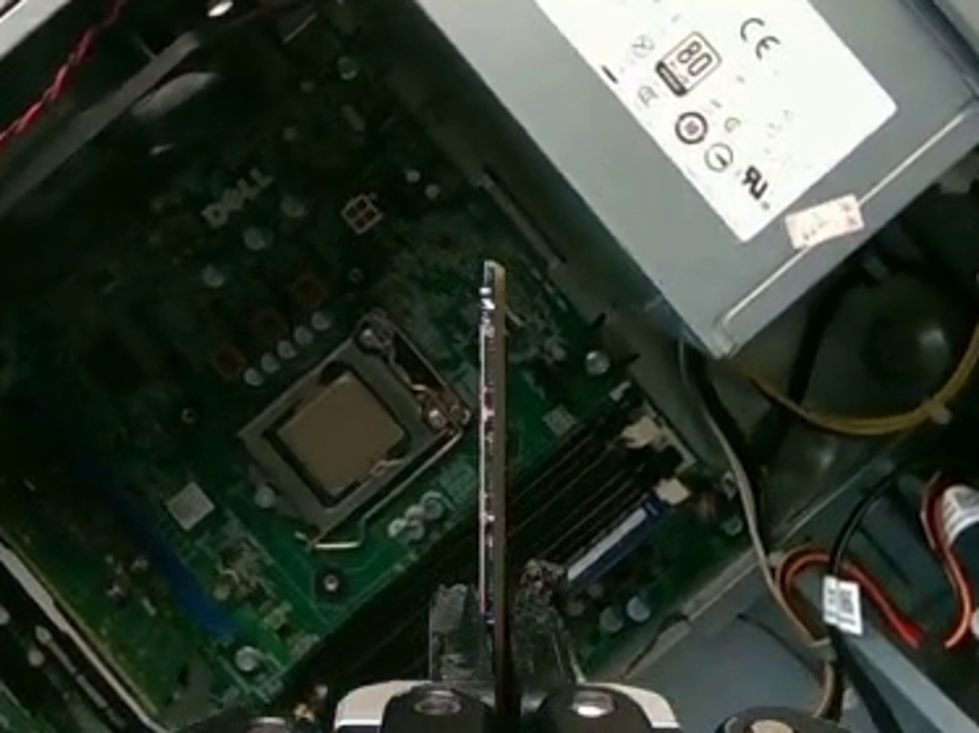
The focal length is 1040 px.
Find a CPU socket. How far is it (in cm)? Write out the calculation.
Location: (359, 425)
Edges: (281, 494), (425, 365)
Size in pixels = sqrt((425 - 281)**2 + (494 - 365)**2) = 193 px
Actual size ~ 6.5 cm
Distance = focal length * actual size / size in pixels = 1040 * 6.5 / 193 = 35.0 cm
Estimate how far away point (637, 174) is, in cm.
21.3
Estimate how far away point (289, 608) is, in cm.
35.5
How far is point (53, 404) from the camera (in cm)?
35.4
